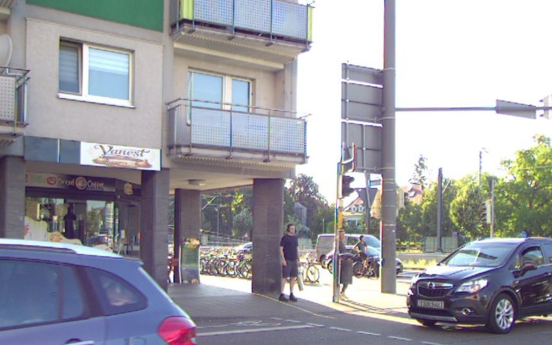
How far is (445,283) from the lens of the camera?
11667 millimetres

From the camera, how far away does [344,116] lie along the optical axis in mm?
19860

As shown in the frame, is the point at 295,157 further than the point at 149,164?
Yes

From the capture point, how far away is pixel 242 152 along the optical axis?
1567 centimetres

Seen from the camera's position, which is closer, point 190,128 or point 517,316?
point 517,316

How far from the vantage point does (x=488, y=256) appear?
13623 millimetres

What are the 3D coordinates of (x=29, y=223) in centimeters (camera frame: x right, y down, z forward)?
(-655, 127, 1595)

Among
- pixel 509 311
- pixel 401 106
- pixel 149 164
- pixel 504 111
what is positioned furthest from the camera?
pixel 504 111

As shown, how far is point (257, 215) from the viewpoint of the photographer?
17406 mm

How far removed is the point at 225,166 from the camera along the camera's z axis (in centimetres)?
1625

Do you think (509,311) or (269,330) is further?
(509,311)

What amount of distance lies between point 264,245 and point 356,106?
224 inches

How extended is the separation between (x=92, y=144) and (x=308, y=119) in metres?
5.70

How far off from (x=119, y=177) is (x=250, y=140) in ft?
17.2

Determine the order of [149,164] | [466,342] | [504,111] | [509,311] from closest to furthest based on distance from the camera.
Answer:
[466,342] < [509,311] < [149,164] < [504,111]

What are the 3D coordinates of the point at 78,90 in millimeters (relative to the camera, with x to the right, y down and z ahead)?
(-4519, -1787, 14021)

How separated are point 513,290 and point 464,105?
38.1 feet

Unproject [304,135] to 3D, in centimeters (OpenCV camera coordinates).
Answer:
(69, -93, 1661)

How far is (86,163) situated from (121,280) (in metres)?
11.6

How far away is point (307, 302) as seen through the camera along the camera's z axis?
1467cm

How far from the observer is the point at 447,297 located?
11463 millimetres

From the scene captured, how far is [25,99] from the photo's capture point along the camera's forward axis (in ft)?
43.1

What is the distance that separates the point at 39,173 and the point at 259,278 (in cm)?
659
